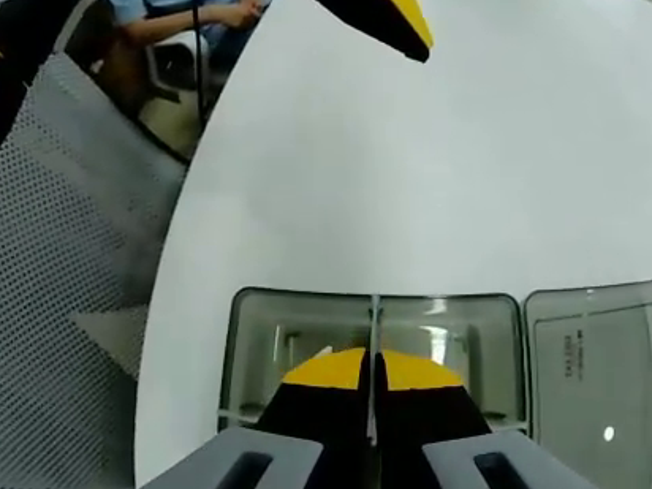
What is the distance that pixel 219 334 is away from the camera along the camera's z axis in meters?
0.174

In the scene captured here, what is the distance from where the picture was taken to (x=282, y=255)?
7.41 inches

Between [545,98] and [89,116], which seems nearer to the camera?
[89,116]

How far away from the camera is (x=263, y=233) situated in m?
0.196

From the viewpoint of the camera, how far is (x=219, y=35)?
73.1 centimetres

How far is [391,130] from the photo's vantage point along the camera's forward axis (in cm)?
21.6

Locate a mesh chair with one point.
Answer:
(41, 274)

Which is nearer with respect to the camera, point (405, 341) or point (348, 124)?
point (405, 341)

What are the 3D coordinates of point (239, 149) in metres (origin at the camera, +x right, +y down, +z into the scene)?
(-0.063, -0.066, 0.227)

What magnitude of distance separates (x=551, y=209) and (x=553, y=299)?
83 millimetres

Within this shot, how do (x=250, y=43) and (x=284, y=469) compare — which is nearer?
(x=284, y=469)

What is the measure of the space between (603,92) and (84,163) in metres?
0.423

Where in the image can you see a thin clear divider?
(372,318)

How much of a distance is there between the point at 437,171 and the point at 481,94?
0.091m

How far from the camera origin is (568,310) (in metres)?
0.121

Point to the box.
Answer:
[253, 339]

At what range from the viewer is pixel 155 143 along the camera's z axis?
212 mm

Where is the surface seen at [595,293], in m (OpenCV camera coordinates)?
(0.126, 0.028, 0.121)

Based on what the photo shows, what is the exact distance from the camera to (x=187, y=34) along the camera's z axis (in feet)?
2.148

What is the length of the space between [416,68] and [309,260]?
183 mm
